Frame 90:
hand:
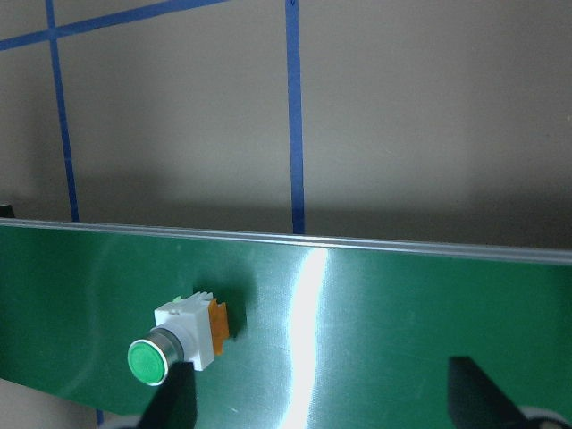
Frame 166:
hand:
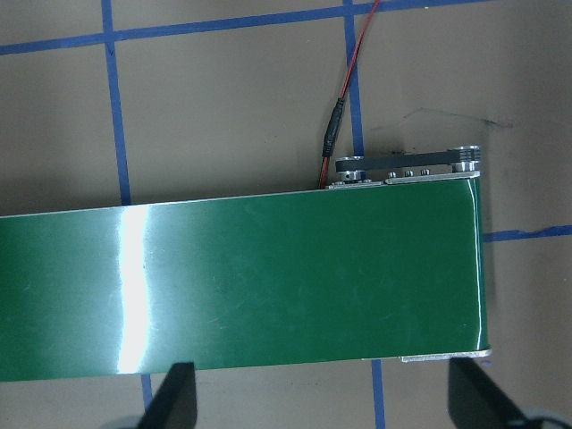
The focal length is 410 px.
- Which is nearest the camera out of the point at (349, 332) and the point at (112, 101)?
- the point at (349, 332)
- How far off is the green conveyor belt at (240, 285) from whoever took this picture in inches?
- 14.5 inches
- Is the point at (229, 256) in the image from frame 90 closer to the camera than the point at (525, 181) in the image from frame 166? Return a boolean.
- true
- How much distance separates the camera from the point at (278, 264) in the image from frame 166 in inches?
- 14.4 inches
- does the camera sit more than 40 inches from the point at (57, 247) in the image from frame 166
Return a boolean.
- false
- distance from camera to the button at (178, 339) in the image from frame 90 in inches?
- 10.0 inches
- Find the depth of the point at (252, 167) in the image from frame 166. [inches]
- 16.7 inches
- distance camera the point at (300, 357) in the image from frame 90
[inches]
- 10.3 inches
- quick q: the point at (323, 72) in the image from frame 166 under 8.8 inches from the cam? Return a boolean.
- false
